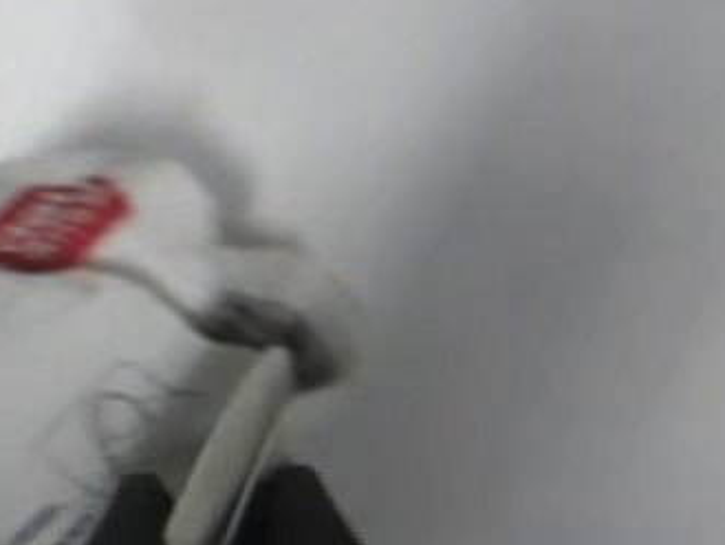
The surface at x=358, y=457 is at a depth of 13.7 cm.
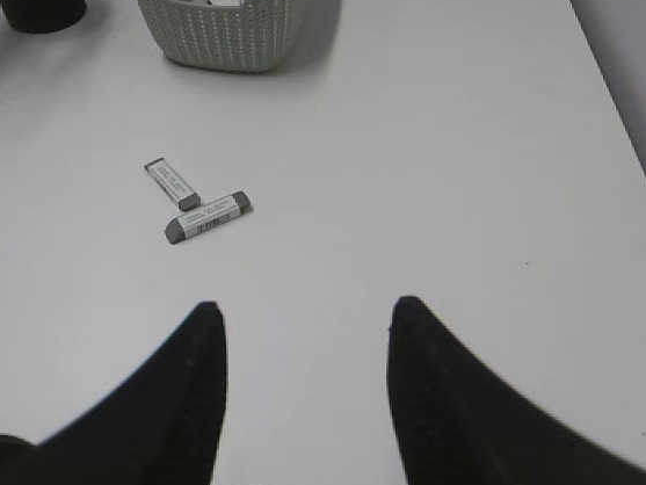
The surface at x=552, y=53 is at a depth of 55.6 cm.
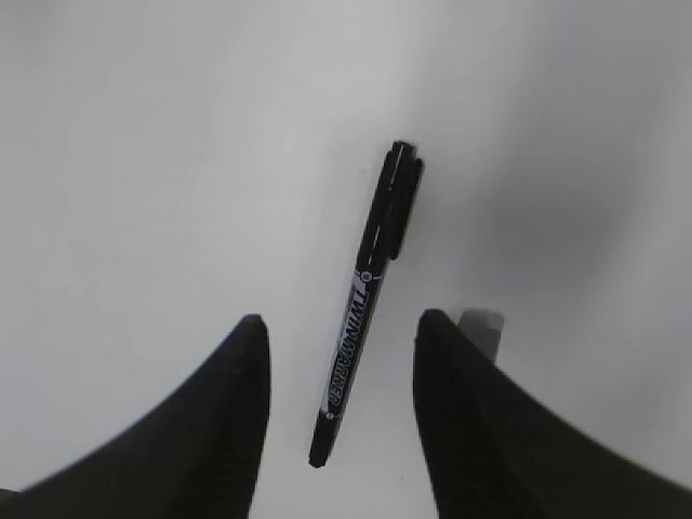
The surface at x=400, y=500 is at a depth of 23.2 cm.
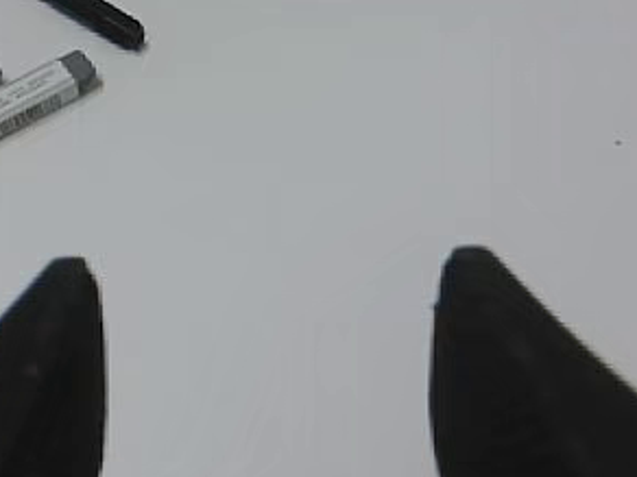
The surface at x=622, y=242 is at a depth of 39.5 cm.
